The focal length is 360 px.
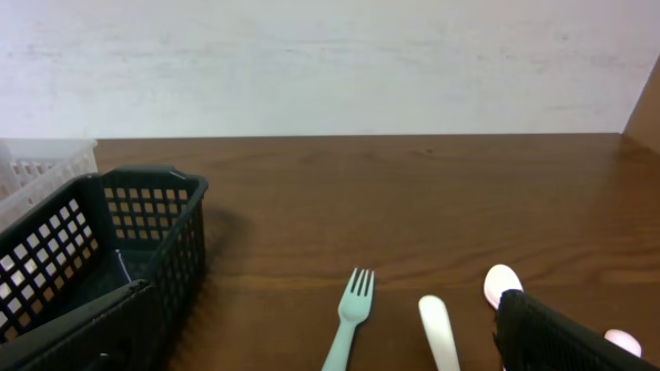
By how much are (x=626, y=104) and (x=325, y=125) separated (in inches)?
19.50

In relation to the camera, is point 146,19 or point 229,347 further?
point 146,19

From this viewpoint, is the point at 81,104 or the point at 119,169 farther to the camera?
the point at 81,104

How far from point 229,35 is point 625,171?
0.60 m

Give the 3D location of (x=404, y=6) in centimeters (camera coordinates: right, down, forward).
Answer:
(10.5, -25.3, 50.3)

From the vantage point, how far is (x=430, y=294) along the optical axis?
321mm

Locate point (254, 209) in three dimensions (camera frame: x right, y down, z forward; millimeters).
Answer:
(-91, 29, 434)

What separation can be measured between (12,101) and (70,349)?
2.303 feet

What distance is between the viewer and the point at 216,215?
42.5 cm

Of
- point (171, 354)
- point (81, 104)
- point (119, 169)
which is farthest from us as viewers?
point (81, 104)

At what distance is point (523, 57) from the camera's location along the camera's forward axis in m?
0.55

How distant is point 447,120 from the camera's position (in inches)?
23.47

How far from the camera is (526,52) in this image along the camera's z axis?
543mm

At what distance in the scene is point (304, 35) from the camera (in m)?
0.52

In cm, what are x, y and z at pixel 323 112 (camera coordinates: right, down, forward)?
(-1.1, -11.8, 58.0)

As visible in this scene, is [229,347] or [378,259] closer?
[229,347]

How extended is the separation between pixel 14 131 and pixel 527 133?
34.15 inches

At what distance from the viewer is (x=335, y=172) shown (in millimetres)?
511

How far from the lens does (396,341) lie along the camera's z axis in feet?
0.92

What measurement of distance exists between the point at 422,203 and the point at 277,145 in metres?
0.26

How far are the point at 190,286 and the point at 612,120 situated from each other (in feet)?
2.28

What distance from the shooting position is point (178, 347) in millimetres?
275

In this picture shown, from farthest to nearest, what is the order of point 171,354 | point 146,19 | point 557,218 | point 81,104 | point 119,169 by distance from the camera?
point 81,104
point 146,19
point 557,218
point 119,169
point 171,354
